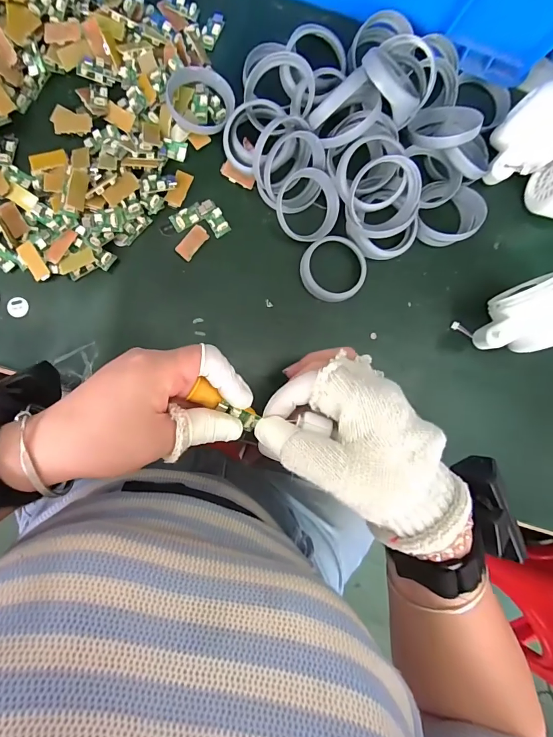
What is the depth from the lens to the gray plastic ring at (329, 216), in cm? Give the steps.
Edges: (307, 167), (307, 243)
Real size across the line of sight: about 6.7 cm
Size in the image = 243 - 167 = 76 px
Focal length: about 380 px
Distance = focal length * real size / size in the image = 380 * 6.7 / 76 = 33.5 cm
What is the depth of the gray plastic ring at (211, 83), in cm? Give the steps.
Edges: (165, 100), (235, 100)
Real size across the line of sight: about 6.1 cm
Size in the image = 235 - 165 = 70 px
Distance = focal length * real size / size in the image = 380 * 6.1 / 70 = 33.1 cm
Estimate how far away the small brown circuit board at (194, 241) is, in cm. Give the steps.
Edges: (204, 228), (180, 257)
Real size across the line of sight: about 3.3 cm
Size in the image = sqrt((204 - 180)^2 + (257 - 228)^2) = 38 px
Distance = focal length * real size / size in the image = 380 * 3.3 / 38 = 33.0 cm
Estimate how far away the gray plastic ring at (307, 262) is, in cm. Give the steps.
Edges: (299, 269), (367, 269)
Real size across the line of sight: about 6.2 cm
Size in the image = 367 - 299 = 68 px
Distance = focal length * real size / size in the image = 380 * 6.2 / 68 = 34.6 cm
